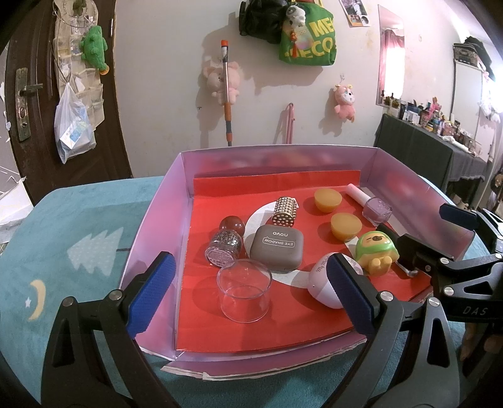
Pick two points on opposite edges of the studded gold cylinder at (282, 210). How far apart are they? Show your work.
Actual size ≈ 2.4 cm
Opposite edges: (274, 209), (296, 214)
Size in the image = √((296 - 274)² + (214 - 209)²) = 23 px
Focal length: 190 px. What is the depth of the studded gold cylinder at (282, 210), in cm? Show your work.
Distance from the camera = focal length × actual size / size in the image = 190 × 2.4 / 23 = 19.8 cm
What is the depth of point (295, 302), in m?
0.139
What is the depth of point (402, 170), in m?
0.216
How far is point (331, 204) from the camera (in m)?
0.222
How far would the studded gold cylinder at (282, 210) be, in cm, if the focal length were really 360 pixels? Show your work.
Distance from the camera = focal length × actual size / size in the image = 360 × 2.4 / 23 = 37.6 cm
